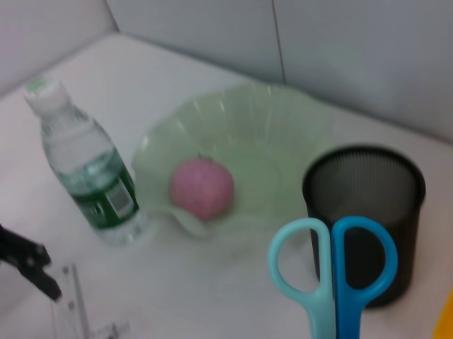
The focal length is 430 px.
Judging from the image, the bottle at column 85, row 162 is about 0.185 metres long.
